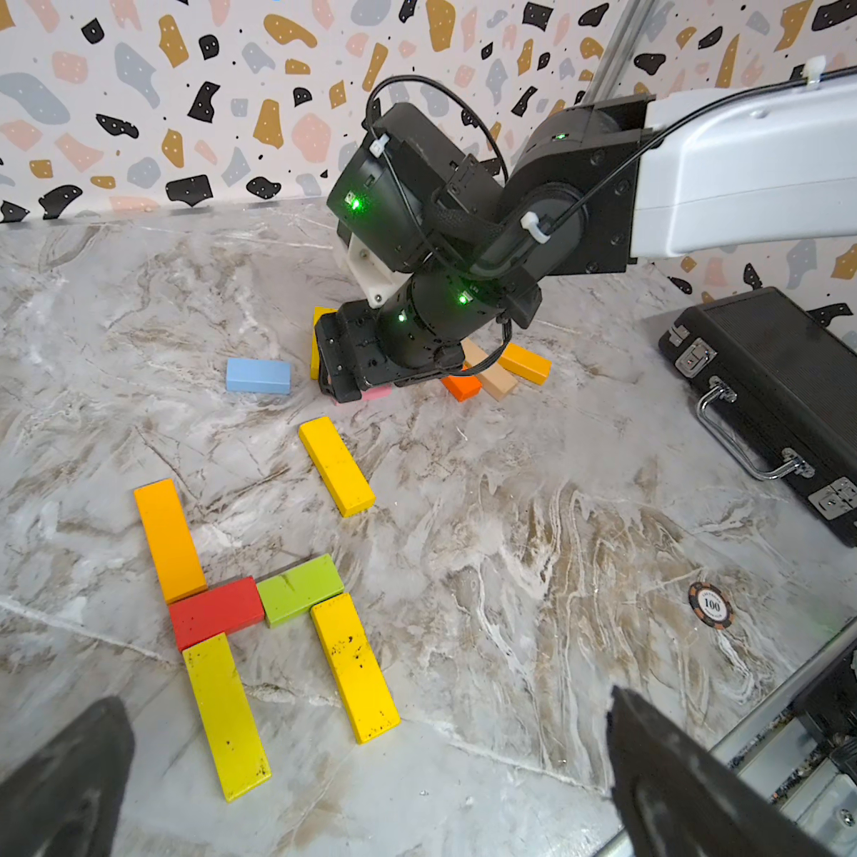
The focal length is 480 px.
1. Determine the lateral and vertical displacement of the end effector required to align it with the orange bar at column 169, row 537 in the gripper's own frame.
left 5.8 in; down 5.1 in
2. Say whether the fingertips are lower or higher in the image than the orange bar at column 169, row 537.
lower
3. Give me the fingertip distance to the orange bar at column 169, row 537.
11.9 in
